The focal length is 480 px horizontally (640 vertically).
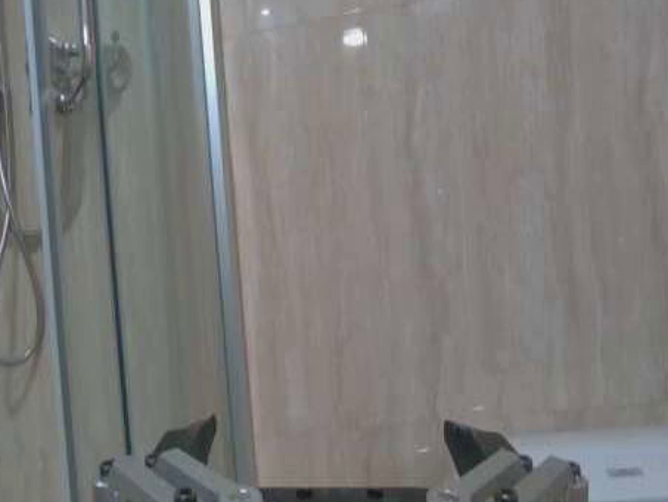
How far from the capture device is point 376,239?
0.919 metres

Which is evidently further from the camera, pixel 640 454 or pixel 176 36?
pixel 176 36

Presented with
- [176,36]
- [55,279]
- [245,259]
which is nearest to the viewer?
[55,279]

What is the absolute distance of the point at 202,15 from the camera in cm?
94.5

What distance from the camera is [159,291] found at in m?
0.684

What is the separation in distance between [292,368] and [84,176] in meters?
0.494

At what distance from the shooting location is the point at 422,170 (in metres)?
0.915

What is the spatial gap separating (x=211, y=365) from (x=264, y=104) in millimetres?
400

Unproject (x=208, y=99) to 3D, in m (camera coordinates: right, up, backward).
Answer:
(-0.248, 0.222, -0.938)

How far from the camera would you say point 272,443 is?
3.004 ft

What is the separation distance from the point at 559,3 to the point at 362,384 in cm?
63.2

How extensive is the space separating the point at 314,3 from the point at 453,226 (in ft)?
1.387

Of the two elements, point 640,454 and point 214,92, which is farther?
point 214,92

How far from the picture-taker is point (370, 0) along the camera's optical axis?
36.88 inches

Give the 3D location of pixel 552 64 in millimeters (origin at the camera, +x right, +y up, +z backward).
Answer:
(394, 253, -894)

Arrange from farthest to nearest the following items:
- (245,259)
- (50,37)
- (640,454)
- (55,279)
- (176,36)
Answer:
(245,259)
(176,36)
(640,454)
(50,37)
(55,279)

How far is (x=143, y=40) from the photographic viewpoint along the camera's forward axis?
698mm

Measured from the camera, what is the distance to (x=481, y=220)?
89.9cm

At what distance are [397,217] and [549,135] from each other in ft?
0.968

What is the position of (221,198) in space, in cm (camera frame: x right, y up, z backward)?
(-22.1, 7.6, -93.0)

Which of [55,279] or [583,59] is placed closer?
[55,279]

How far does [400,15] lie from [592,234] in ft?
1.520

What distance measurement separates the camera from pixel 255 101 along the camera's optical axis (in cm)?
96.8
